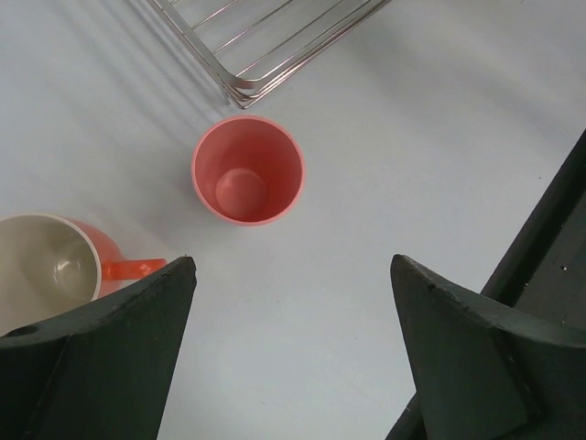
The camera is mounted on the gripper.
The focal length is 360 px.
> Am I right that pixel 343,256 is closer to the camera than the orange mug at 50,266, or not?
No.
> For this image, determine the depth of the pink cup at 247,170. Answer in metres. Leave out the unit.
0.348
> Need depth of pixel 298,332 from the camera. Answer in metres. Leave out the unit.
0.350
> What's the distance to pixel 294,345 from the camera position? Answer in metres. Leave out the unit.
0.348
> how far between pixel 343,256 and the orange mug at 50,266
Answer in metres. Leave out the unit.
0.266
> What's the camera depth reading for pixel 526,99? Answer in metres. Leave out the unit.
0.428
